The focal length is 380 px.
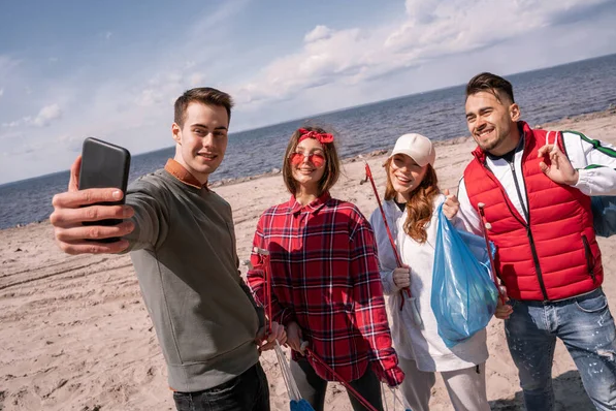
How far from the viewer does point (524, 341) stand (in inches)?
101

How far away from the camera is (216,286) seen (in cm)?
184

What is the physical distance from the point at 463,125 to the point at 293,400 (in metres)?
27.0

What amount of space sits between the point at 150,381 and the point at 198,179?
3.37 metres

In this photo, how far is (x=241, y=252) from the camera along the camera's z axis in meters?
7.72

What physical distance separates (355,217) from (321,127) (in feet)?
2.45

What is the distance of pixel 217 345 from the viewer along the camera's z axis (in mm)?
1826

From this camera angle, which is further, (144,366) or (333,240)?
(144,366)

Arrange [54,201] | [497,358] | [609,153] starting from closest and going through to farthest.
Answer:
1. [54,201]
2. [609,153]
3. [497,358]

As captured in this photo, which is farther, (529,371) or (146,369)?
(146,369)

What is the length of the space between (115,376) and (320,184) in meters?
3.66

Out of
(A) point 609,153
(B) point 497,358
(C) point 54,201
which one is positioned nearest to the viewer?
(C) point 54,201

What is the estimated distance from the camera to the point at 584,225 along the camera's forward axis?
2.38 metres

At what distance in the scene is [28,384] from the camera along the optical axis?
4493mm

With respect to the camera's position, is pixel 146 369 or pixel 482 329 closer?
pixel 482 329

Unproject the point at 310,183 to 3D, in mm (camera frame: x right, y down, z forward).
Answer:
(14, -157, 2662)

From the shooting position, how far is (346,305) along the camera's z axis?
98.0 inches

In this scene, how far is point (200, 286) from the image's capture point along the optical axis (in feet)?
5.83

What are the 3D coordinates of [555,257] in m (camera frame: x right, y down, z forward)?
(1.57, 0.33, 2.38)

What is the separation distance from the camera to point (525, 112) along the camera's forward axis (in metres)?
27.2

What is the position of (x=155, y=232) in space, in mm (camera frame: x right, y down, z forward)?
(-617, 110, 1519)

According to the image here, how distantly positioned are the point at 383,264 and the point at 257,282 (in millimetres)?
932

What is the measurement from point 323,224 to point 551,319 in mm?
1593
